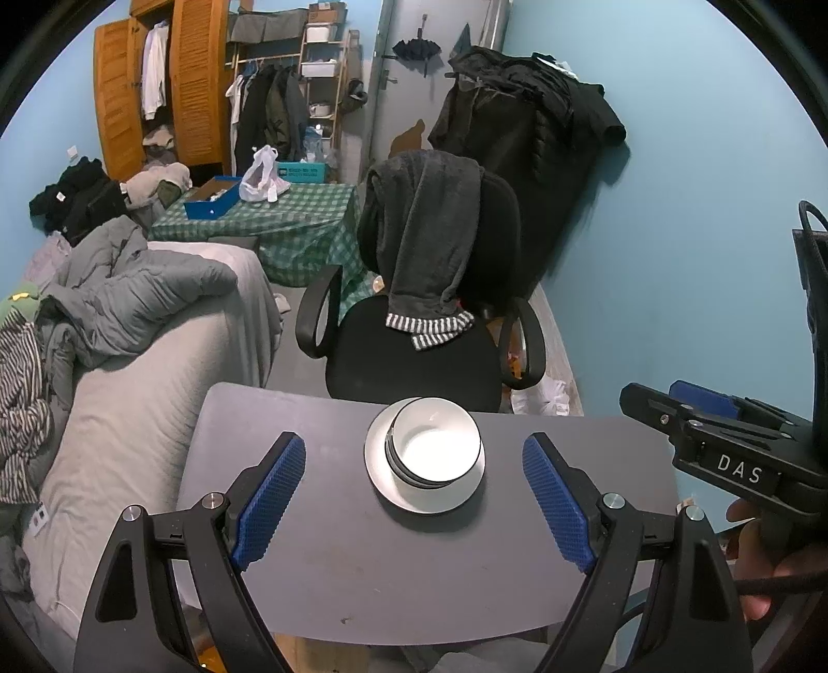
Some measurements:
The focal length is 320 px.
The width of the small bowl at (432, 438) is 0.109 m.
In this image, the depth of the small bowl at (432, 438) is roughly 0.367 m.
